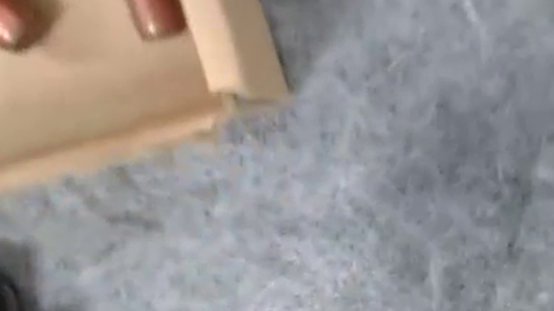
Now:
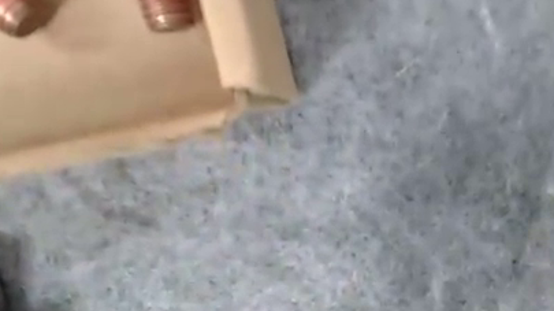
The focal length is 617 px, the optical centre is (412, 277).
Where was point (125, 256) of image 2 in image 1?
[131, 259]
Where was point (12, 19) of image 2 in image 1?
[10, 37]
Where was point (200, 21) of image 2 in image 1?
[186, 29]
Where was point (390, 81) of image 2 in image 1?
[381, 76]
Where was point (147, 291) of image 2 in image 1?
[154, 291]
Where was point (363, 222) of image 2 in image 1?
[359, 215]
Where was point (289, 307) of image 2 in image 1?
[292, 300]
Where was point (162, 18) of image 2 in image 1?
[152, 28]
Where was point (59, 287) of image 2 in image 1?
[70, 291]
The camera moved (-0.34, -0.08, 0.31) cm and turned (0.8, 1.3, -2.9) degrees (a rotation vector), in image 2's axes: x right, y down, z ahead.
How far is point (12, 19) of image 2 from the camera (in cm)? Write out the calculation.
Match in image 1: (10, 37)
Lens distortion: small
With the camera's turn undone = (10, 37) rotated by (-0.8, -1.3, 2.9) degrees = (5, 23)
Disparity in x = 5 - 12 = -7 px, too small to triangulate
Estimated depth: about 11.5 cm
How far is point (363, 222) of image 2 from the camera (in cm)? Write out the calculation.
Match in image 1: (359, 215)
Lens distortion: small
With the camera's turn undone = (359, 215) rotated by (-0.8, -1.3, 2.9) degrees = (348, 221)
Disparity in x = 348 - 363 = -15 px
Pixels from centre = 348 - 412 = -64 px
Depth = (focal length * move right - pixels from centre * move ahead) / disparity = (617 * (-0.34) - (-64) * 0.31) / (-15) = (-209.78 - (-19.84)) / (-15) = -189.94 / (-15) = 12.7 cm
